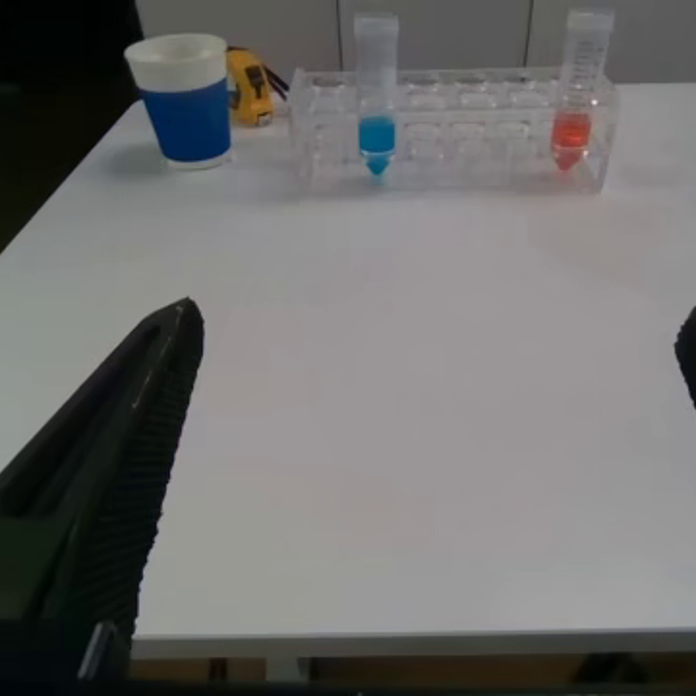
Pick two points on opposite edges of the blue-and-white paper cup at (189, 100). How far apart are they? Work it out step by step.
Actual span ≈ 6.4 cm
Opposite edges: (143, 102), (226, 99)
Apparent span = √((226 - 143)² + (102 - 99)²) = 83 px
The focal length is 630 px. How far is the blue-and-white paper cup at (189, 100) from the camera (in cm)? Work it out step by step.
Depth = focal length · actual span / apparent span = 630 · 6.4 / 83 = 48.6 cm
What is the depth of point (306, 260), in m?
0.416
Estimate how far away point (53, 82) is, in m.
3.000
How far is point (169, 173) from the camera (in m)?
0.525
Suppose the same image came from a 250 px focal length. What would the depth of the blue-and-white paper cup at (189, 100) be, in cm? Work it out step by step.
Depth = focal length · actual span / apparent span = 250 · 6.4 / 83 = 19.3 cm
